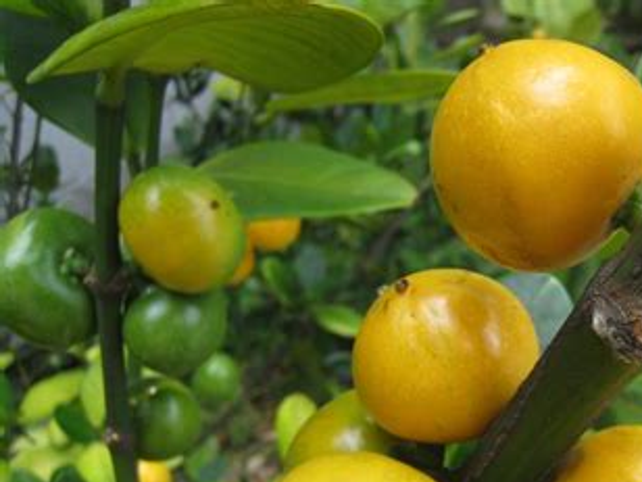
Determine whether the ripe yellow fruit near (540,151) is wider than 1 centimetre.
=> yes
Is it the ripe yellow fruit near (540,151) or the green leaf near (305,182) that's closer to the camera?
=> the ripe yellow fruit
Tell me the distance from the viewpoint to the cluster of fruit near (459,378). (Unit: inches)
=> ~8.0 inches
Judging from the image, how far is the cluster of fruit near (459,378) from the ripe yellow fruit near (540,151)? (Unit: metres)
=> ~0.036 metres
